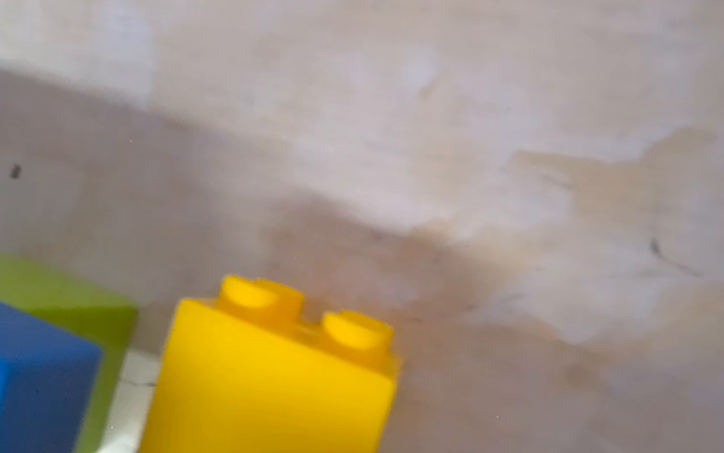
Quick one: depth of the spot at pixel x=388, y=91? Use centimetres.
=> 11.1cm
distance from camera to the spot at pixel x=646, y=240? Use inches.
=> 4.1in
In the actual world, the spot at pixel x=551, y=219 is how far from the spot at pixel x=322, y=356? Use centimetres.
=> 5.0cm
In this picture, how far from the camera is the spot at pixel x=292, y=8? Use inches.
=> 4.5in
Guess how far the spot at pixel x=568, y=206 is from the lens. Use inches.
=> 4.2in
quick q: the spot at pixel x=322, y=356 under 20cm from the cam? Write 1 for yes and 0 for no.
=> 1
